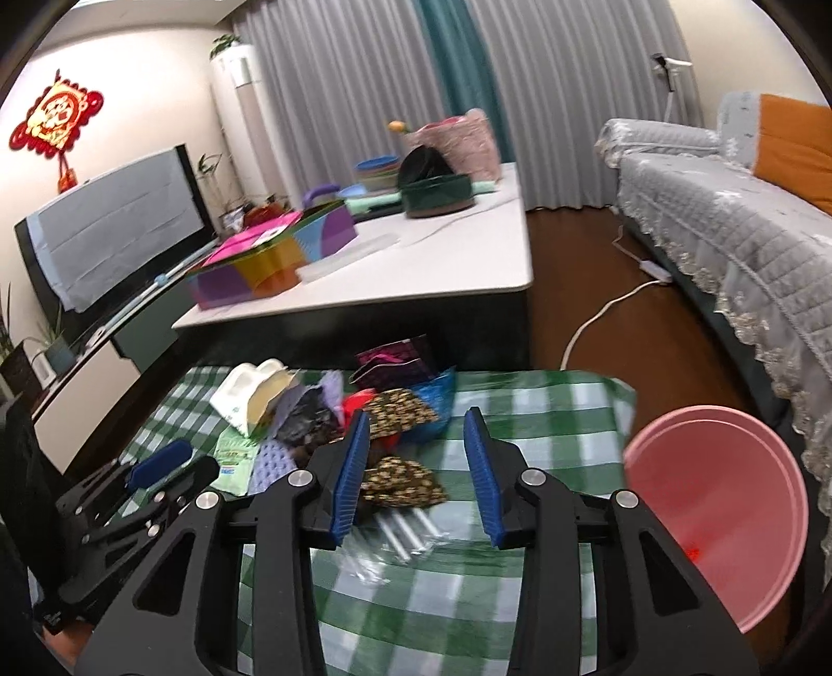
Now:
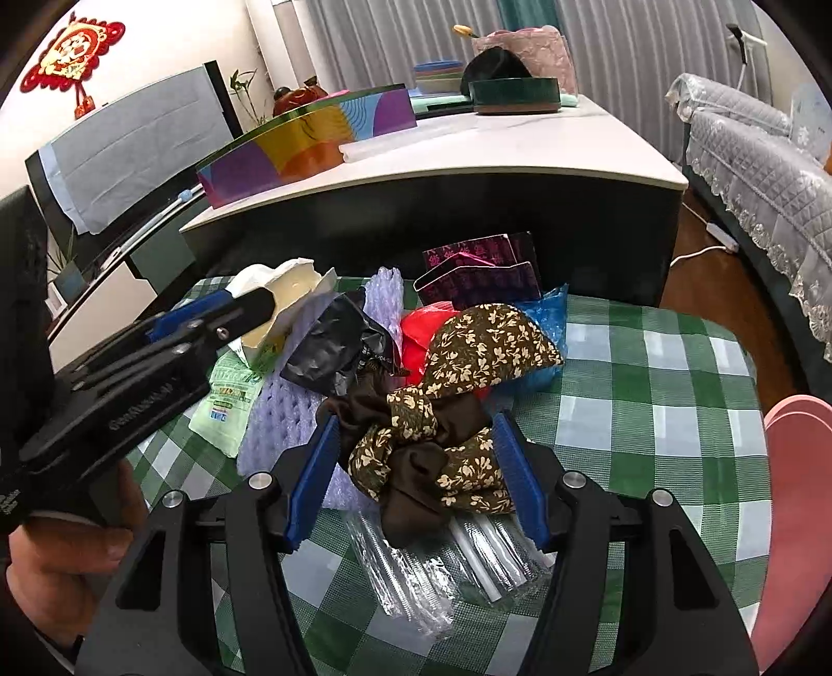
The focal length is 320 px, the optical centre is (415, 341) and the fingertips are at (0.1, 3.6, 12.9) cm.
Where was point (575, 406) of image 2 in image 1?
[457, 446]
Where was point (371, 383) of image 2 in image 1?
[323, 437]
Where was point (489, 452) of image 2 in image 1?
[389, 469]
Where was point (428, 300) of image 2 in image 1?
[360, 387]
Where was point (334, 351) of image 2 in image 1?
[306, 423]
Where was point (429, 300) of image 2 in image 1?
[361, 387]
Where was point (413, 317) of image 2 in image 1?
[350, 400]
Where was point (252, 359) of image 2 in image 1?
[252, 431]
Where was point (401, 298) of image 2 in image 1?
[341, 388]
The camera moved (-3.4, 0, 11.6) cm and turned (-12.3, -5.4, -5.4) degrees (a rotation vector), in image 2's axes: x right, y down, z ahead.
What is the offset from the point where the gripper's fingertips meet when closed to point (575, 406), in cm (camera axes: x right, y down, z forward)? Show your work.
In image 1: (457, 446)
Lens distortion: too large to triangulate
Depth by eye: about 15.9 cm
Right of the camera: about 8.8 cm
Down from the camera: about 3.6 cm
From the fingertips = (right, down, depth) - fingertips = (8.8, 3.6, 15.9) - (0.1, 3.6, 12.9) = (8.7, 0.0, 3.0) cm
Between the fingers? no
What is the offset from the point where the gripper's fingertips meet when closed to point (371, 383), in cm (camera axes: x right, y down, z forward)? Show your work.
In image 1: (323, 437)
Lens distortion: too large to triangulate
Depth by eye: about 12.5 cm
Right of the camera = (x - centre x) * depth / focal length = (371 - 415) * 12.5 / 320 = -1.7 cm
Down from the camera = (y - centre y) * depth / focal length = (383 - 341) * 12.5 / 320 = 1.6 cm
From the fingertips = (right, down, depth) - fingertips = (-1.7, 1.6, 12.5) - (0.1, 3.6, 12.9) = (-1.8, -2.0, -0.4) cm
Between the fingers? no
